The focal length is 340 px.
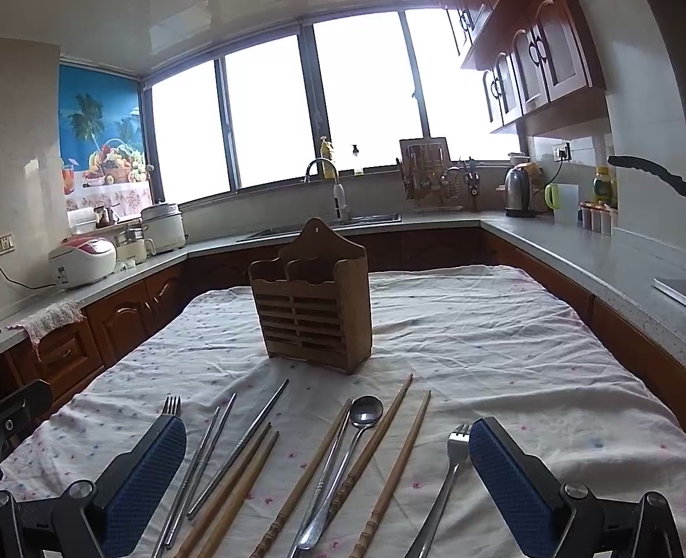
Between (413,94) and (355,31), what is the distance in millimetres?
618

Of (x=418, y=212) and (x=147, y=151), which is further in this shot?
(x=147, y=151)

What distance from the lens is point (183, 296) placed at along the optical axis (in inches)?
61.98

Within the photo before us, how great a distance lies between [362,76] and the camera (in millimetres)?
1962

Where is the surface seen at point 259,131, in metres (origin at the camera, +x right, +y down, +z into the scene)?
(-0.559, -1.040, 2.165)

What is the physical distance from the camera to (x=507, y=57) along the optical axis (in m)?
1.216

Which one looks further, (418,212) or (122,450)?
(418,212)

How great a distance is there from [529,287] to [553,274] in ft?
0.428

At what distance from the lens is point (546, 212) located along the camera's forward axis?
1.525 m

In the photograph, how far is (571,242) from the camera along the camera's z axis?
78.5cm

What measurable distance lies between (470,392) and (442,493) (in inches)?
5.63

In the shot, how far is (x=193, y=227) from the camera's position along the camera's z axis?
2.288 meters

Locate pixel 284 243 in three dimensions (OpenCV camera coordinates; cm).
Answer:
(-26.6, -16.6, 153.6)

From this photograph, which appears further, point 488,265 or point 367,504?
point 488,265

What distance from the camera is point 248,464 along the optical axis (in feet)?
0.871

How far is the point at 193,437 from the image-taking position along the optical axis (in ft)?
0.995

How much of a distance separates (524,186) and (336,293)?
1.313m
